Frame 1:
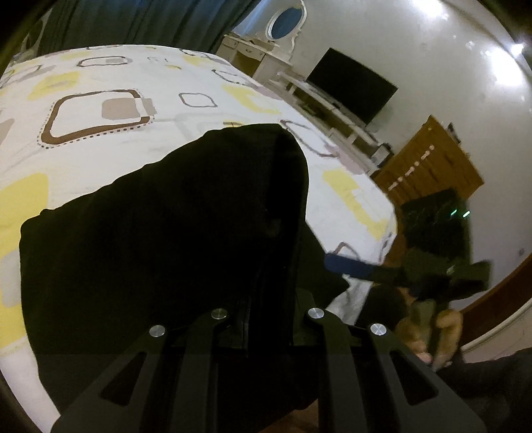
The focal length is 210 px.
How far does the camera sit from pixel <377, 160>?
Around 1546 millimeters.
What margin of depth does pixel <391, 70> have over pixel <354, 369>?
Something like 1235 millimeters.
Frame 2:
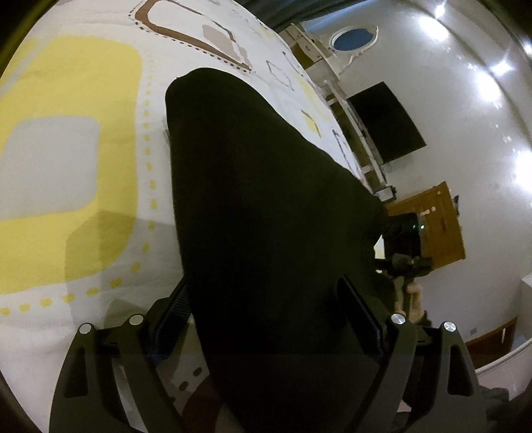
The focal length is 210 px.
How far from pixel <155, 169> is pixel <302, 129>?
approx 362 millimeters
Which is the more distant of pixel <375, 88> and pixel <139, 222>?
That would be pixel <375, 88>.
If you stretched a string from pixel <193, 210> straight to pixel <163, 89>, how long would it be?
Best guess: 126 millimeters.
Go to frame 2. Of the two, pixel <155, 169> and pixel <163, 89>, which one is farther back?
My answer is pixel <163, 89>.
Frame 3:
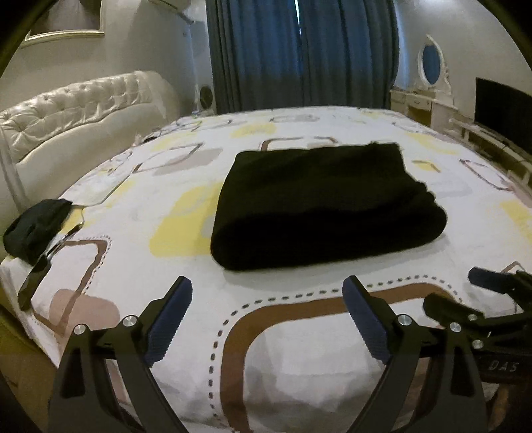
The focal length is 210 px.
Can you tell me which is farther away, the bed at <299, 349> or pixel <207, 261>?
Pixel <207, 261>, it's more distant.
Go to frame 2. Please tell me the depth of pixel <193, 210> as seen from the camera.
98 millimeters, roughly.
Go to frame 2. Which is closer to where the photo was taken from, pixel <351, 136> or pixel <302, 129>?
Pixel <302, 129> is closest.
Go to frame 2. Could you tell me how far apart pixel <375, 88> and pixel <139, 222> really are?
The distance is about 2402 millimeters.
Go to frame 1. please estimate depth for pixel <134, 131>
275 millimeters, roughly.
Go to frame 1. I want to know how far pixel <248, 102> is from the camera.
Somewhere near 644 millimeters.
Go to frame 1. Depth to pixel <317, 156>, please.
Approximately 612 millimeters.
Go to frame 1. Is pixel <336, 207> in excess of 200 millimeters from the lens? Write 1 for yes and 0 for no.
1
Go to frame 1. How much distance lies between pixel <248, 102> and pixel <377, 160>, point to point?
Around 1377 millimeters.
